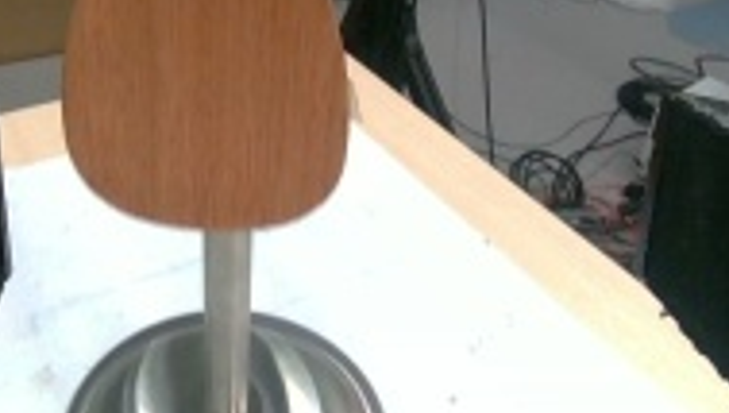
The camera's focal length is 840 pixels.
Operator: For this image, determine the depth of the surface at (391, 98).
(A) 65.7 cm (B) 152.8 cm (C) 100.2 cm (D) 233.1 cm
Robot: (A)
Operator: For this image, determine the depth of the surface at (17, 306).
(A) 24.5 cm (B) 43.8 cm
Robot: (B)
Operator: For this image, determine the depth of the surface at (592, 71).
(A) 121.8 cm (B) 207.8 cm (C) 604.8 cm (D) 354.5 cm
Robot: (B)
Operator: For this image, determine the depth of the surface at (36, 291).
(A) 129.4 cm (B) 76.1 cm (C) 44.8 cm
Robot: (C)
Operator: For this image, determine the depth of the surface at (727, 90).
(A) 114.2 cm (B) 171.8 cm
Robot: (B)
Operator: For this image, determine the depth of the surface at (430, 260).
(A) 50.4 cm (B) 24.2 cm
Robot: (A)
